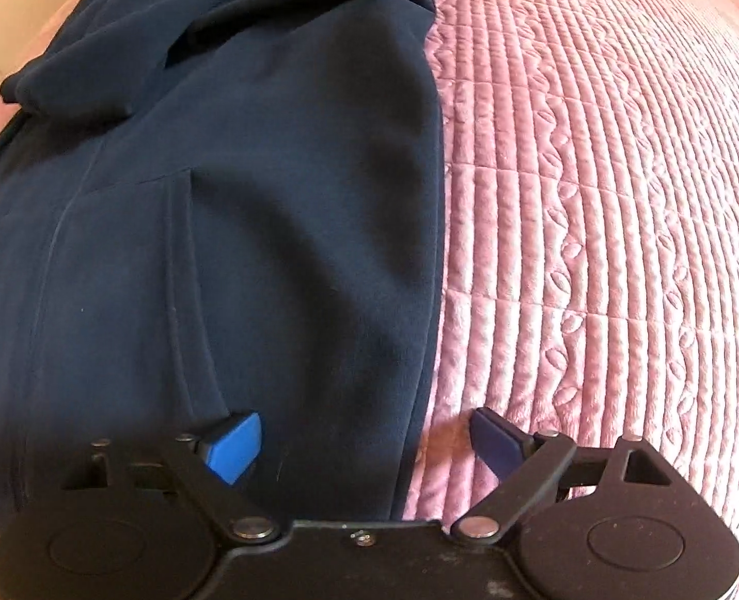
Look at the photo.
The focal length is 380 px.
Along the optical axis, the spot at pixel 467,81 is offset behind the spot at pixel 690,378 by 7.1 cm.
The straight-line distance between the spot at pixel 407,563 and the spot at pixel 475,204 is 17.4 cm.
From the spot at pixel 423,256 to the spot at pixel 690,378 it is 16.1 cm.
